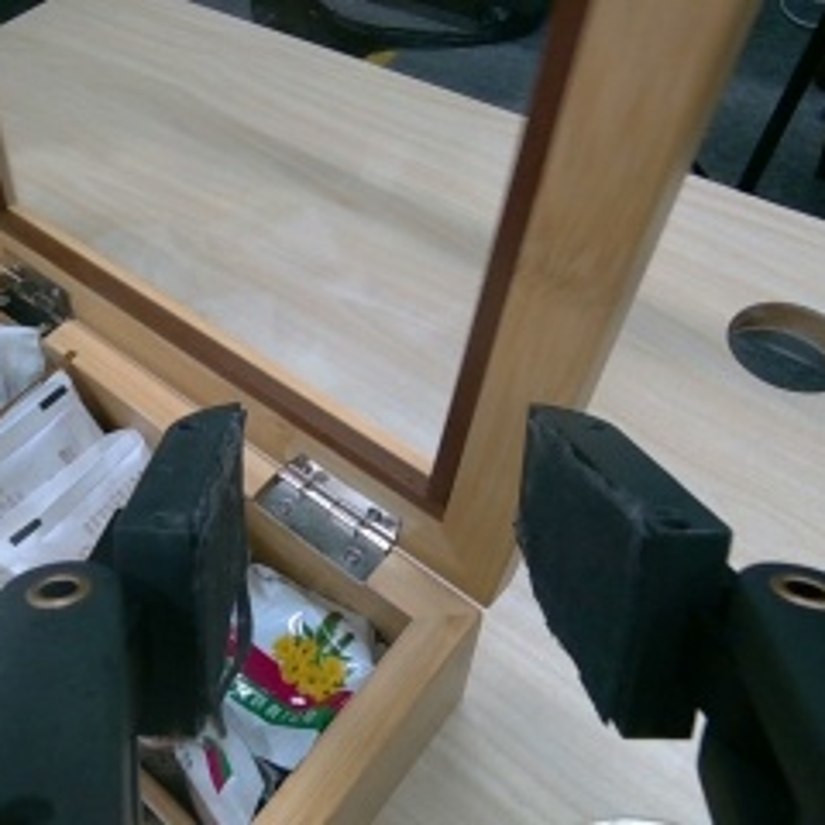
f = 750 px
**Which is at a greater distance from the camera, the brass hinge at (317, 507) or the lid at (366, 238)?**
lid

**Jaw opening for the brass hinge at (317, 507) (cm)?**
1.8

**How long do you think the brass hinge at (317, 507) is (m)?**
0.037

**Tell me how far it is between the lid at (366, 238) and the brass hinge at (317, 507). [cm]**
20.4

